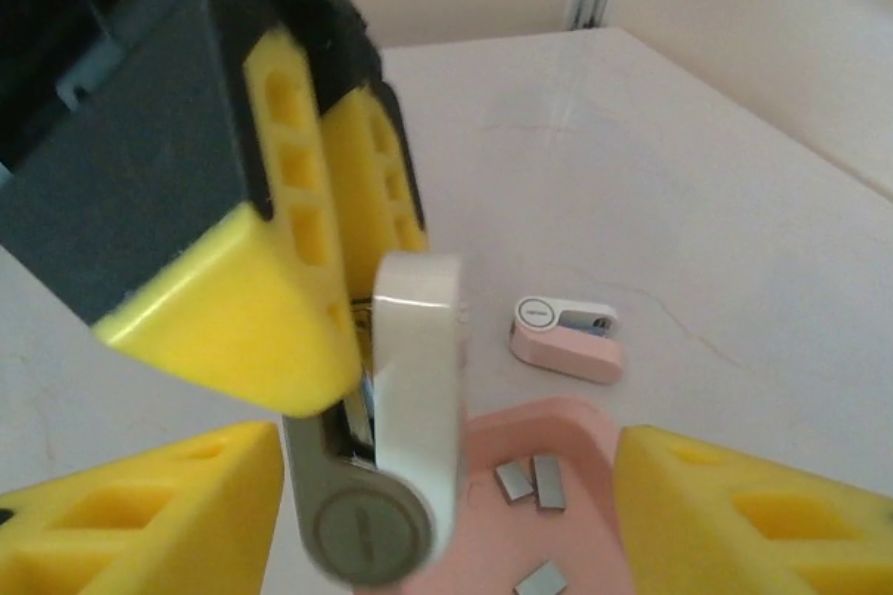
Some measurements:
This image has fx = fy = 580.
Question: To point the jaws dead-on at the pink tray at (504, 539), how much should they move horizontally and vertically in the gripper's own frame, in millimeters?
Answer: right: 27 mm, down: 165 mm

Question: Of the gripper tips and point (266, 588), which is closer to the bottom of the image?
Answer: point (266, 588)

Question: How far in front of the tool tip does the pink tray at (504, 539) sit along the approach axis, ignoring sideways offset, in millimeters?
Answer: about 105 mm

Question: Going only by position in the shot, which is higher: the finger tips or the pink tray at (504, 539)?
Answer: the finger tips

